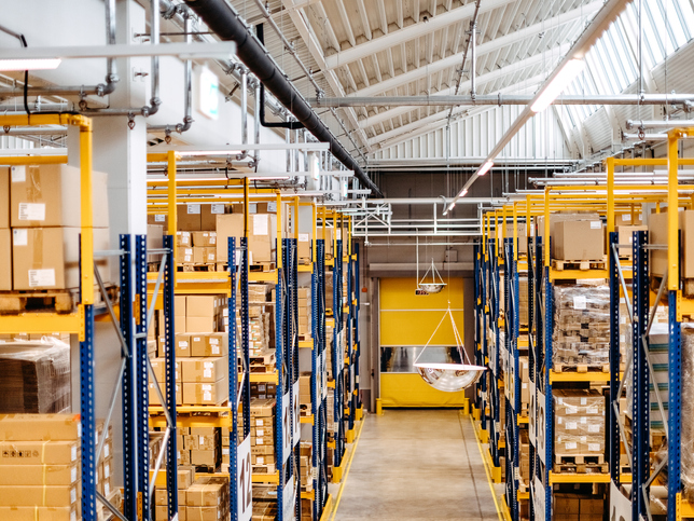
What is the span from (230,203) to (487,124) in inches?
521

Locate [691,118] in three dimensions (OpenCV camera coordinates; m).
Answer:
(6.29, -2.60, 12.56)

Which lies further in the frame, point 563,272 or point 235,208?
point 235,208

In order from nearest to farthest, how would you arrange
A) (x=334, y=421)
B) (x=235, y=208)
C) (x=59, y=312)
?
(x=59, y=312), (x=235, y=208), (x=334, y=421)

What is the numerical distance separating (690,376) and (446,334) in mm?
18771

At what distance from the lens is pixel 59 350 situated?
5635 mm

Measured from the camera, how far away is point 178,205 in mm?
9780

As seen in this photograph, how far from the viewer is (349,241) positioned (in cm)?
1895

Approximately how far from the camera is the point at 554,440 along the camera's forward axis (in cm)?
876

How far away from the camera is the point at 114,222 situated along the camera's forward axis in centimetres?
647

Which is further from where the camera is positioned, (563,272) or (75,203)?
(563,272)

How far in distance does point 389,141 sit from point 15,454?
1715 cm

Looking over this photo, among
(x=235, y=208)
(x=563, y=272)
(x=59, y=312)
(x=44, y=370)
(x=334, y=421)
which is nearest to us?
(x=59, y=312)

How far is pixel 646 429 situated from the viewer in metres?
5.49

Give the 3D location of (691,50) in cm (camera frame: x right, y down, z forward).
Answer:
(616, -376, 1230)

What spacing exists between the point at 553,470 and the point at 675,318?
14.8 ft

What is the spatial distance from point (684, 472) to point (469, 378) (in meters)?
3.66

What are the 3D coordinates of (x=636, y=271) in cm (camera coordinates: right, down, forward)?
(236, 9, 562)

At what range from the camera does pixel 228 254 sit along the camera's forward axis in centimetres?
760

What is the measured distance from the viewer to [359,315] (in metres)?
23.2

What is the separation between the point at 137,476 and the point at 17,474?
0.96 m

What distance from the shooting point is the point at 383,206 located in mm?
19754

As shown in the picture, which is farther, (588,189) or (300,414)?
(300,414)
